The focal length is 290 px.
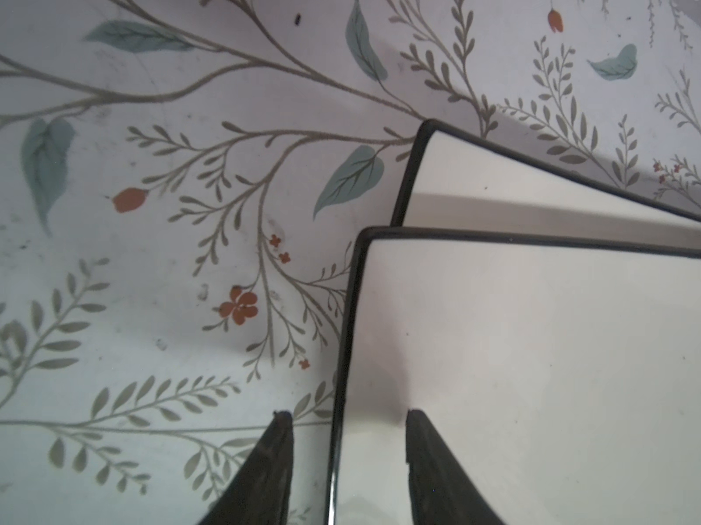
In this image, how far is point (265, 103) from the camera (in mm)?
102

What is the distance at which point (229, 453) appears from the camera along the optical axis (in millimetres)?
114

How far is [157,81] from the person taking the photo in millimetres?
94

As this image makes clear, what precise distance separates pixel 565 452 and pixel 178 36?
212 mm

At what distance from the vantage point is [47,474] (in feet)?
0.333

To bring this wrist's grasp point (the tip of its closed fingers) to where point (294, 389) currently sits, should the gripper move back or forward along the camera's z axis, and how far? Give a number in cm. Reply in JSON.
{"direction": "forward", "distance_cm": 2.2}

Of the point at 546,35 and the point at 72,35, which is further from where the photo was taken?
the point at 546,35

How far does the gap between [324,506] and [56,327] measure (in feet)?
0.329

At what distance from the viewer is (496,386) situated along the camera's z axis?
11.2 cm

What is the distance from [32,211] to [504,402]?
17.3cm

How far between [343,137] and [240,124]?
0.118ft

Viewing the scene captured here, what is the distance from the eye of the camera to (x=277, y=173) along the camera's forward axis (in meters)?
0.106

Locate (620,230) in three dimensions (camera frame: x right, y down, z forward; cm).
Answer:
(11.5, -1.3, 12.4)

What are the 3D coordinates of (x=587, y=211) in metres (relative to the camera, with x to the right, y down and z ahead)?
(0.096, -0.020, 0.118)

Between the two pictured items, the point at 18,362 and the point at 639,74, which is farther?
the point at 639,74

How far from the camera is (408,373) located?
0.329 ft

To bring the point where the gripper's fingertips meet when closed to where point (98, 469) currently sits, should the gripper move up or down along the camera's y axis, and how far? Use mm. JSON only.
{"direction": "down", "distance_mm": 18}

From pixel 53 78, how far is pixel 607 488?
0.880ft

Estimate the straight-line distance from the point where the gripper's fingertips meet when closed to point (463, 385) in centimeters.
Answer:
4.4

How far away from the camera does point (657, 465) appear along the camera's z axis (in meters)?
0.148

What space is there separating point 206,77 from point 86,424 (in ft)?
0.387

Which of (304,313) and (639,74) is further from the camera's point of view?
(639,74)

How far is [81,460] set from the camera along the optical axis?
103mm

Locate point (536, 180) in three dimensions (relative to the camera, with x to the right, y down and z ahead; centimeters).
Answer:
(6.9, -2.9, 10.8)

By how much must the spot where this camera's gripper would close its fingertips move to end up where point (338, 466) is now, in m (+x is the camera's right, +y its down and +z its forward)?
(-0.004, 0.015, 0.006)
